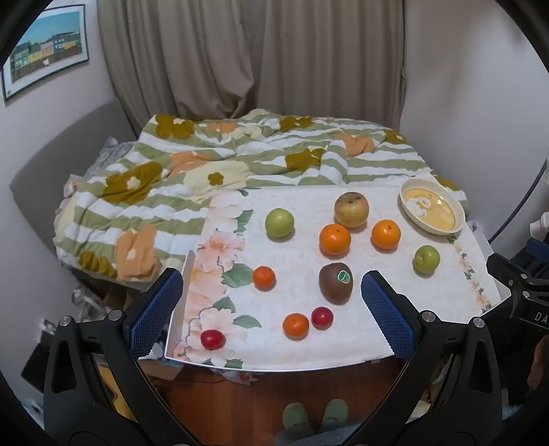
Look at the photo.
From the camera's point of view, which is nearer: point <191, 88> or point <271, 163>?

Point <271, 163>

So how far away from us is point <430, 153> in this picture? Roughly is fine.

Approximately 40 in

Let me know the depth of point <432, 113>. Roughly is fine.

Approximately 36 in

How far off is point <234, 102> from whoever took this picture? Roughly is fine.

Approximately 51 in

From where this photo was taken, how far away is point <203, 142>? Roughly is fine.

Approximately 40 in

